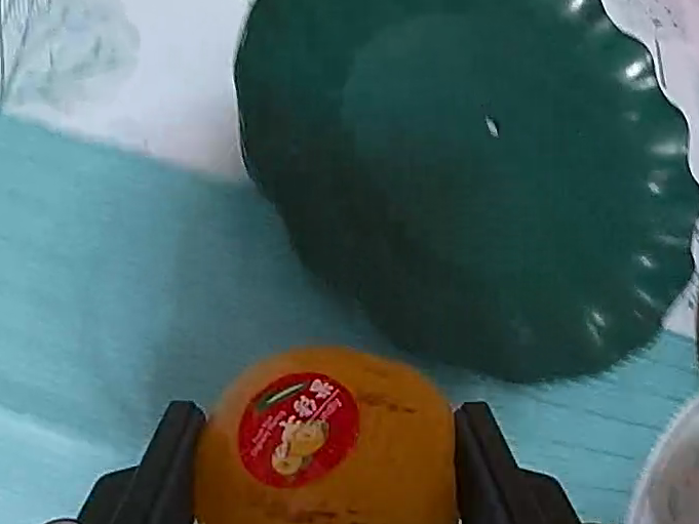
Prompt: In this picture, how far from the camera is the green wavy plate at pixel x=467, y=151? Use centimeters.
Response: 28.0 centimeters

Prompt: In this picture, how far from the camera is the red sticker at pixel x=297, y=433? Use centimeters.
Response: 9.8 centimeters

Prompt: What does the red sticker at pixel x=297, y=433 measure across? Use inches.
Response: 0.8 inches

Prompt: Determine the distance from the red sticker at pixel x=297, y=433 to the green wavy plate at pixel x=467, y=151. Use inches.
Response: 8.3 inches

